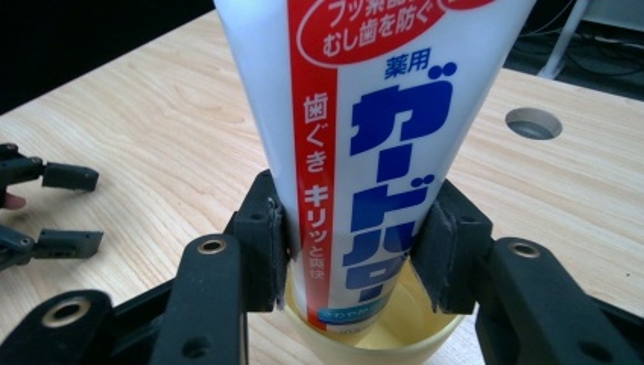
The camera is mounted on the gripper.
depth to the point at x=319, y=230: 3.1 in
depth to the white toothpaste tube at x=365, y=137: 2.4 in
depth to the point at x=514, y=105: 13.4 in
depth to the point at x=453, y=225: 3.0 in
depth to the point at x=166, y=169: 12.9 in
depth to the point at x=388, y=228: 3.2 in
